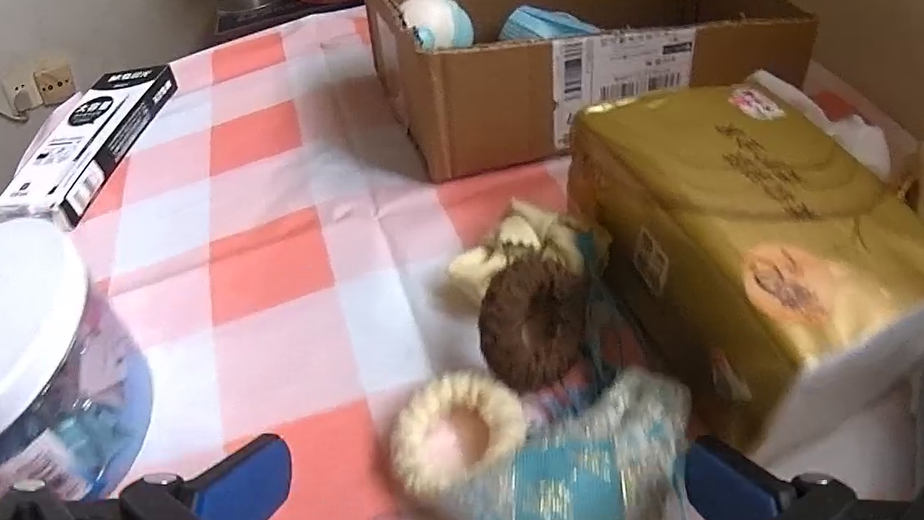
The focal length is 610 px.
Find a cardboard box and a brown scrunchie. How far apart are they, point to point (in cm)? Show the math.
Cardboard box: pixel (479, 108), depth ≈ 25.5 cm
Brown scrunchie: pixel (533, 306), depth ≈ 20.4 cm
Gap in the image plane ≈ 8.7 cm
Depth gap = 25.5 - 20.4 = 5.1 cm
Total distance = √(gap in the image plane² + depth gap²) = √(8.7² + 5.1²) = 10.1 cm
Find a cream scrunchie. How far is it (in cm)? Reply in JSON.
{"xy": [465, 391], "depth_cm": 19.2}
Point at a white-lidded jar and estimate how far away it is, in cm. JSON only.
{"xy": [14, 376], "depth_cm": 13.6}
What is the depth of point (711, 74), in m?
0.278
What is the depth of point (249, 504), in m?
0.116
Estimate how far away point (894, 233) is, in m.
0.169
